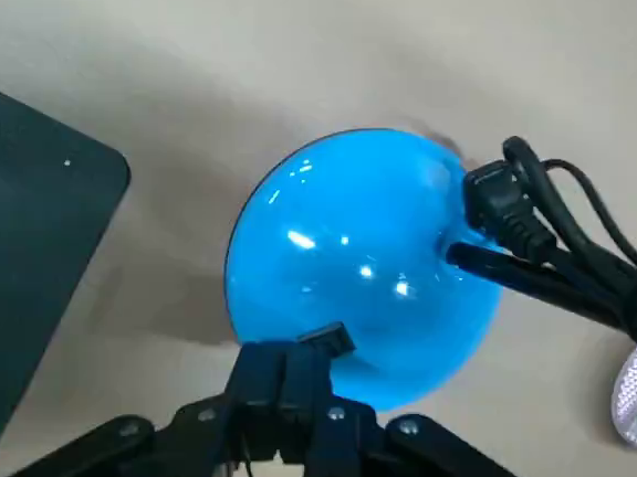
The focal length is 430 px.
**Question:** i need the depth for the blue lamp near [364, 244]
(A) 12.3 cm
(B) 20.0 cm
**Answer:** B

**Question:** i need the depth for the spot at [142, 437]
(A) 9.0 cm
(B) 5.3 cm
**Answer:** A

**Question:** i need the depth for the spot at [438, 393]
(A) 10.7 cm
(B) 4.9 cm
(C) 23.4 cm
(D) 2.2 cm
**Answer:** C

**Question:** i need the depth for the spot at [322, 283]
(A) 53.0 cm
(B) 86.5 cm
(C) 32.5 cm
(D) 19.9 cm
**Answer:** D

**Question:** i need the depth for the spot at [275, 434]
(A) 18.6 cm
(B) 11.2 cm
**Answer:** B

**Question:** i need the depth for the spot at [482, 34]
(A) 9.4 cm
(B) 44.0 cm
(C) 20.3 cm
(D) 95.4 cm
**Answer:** C

